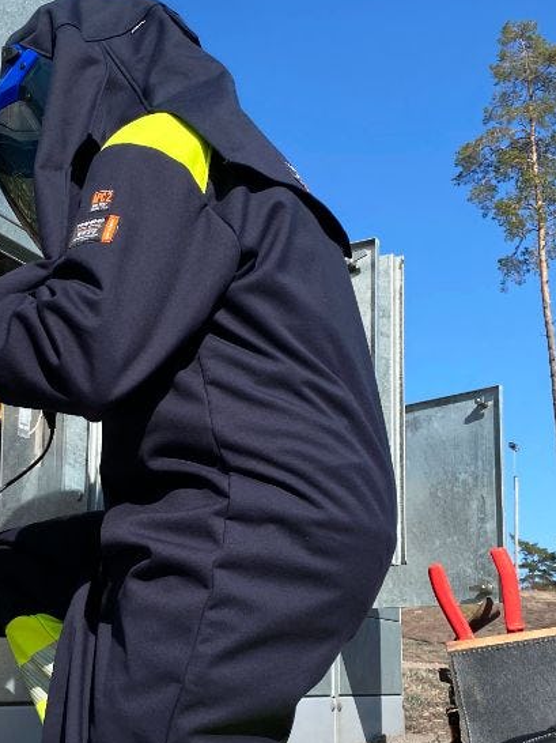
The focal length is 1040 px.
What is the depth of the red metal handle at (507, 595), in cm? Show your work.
Edges: (500, 546), (517, 633)
Physical size ≈ 23.9 cm
Size in the image = sqrt((517 - 500)^2 + (633 - 546)^2) = 89 px
Distance = focal length * physical size / size in the image = 1040 * 23.9 / 89 = 279.3 cm
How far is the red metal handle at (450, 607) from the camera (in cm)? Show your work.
Edges: (431, 565), (466, 641)
Physical size ≈ 23.9 cm
Size in the image = sqrt((466 - 431)^2 + (641 - 565)^2) = 84 px
Distance = focal length * physical size / size in the image = 1040 * 23.9 / 84 = 295.9 cm
